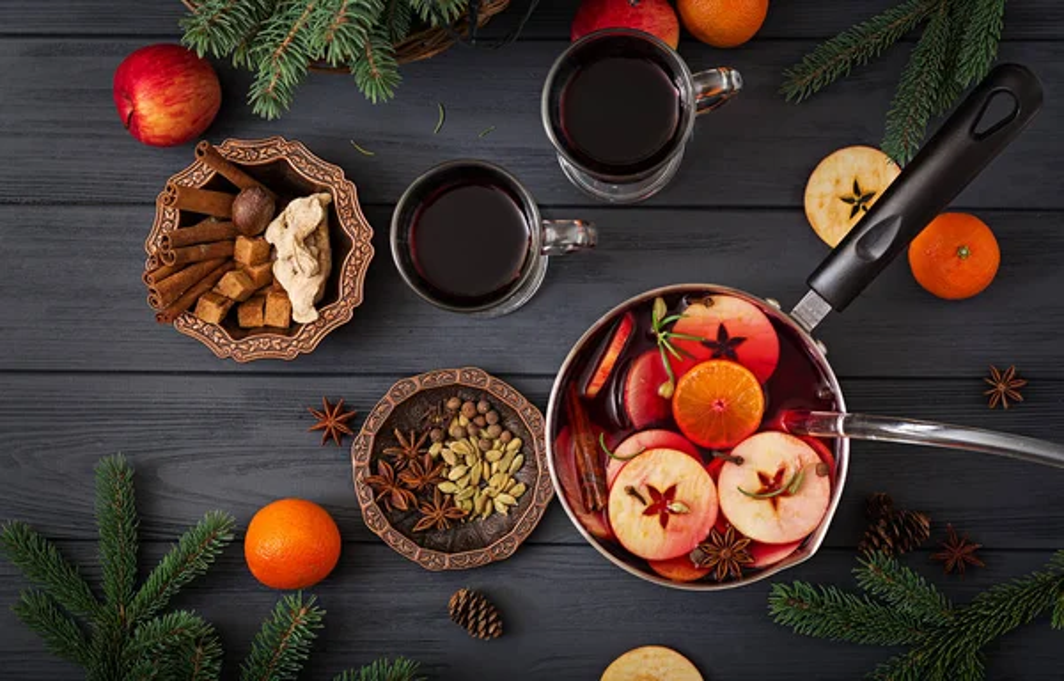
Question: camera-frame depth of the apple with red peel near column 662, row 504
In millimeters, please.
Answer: The depth is 851mm.

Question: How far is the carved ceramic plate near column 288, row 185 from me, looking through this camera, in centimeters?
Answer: 95.2cm, roughly.

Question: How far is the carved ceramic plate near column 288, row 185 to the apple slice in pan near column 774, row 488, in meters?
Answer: About 0.382m.

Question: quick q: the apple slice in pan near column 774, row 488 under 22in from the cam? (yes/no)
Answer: No.

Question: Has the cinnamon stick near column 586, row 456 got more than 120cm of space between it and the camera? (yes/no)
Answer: No.

